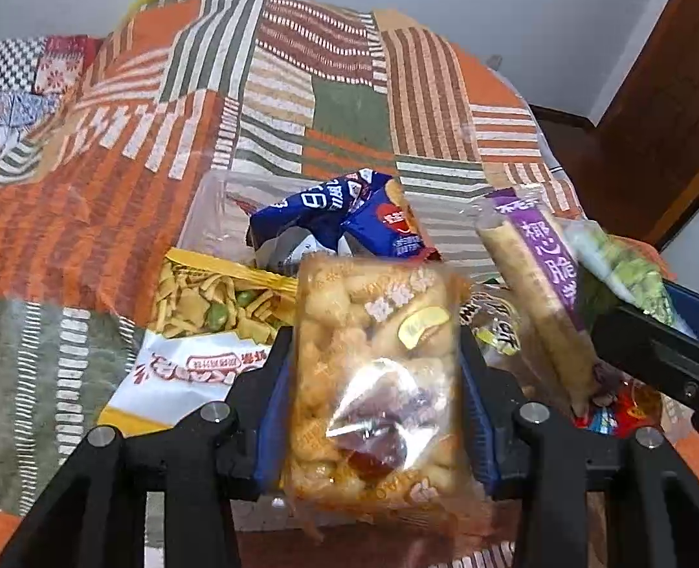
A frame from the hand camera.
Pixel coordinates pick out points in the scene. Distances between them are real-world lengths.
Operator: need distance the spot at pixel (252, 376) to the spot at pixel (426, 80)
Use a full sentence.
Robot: From the spot at pixel (252, 376) to the spot at pixel (426, 80) it is 53.9 cm.
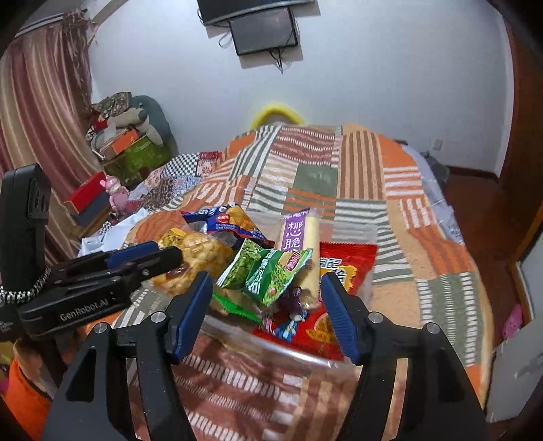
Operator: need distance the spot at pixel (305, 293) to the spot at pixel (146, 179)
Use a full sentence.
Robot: From the spot at pixel (305, 293) to the spot at pixel (146, 179) it is 123.5 cm.
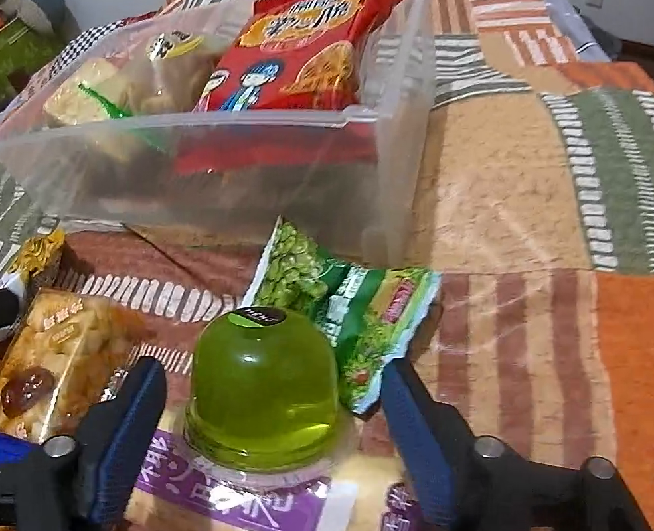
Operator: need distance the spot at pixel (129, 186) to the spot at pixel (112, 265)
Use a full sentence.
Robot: From the spot at pixel (129, 186) to the spot at pixel (112, 265) it is 4.6 cm.
